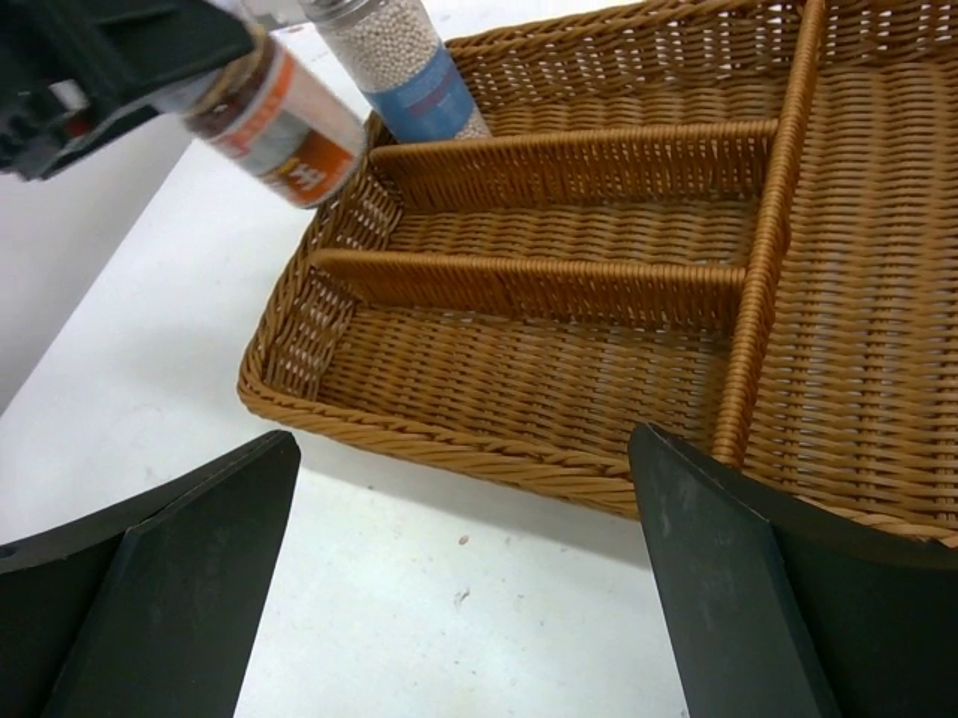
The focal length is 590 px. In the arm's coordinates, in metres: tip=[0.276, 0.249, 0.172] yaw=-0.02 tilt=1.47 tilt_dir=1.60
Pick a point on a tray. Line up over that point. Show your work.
Tray: at (544, 287)
Spot straight below the gripper: (614, 573)
Gap right in the picture ≈ -0.007 m
Gap up in the picture ≈ 0.133 m
Picture right, in the arm's axes = (cos(yaw), sin(yaw)) = (cos(-0.02), sin(-0.02)) = (1.000, -0.020)
Picture up, in the arm's axes = (-sin(yaw), cos(yaw)) = (0.020, 1.000)
Move = gap right × picture right + gap up × picture up = -0.007 × (1.000, -0.020) + 0.133 × (0.020, 1.000) = (-0.004, 0.133) m
Target = tip + move = (0.276, 0.249) + (-0.004, 0.133) = (0.272, 0.382) m
Distance to move = √((-0.004)² + 0.133²) = 0.133 m
Already lined up (within 0.02 m)? 0.133 ≥ 0.02, so no
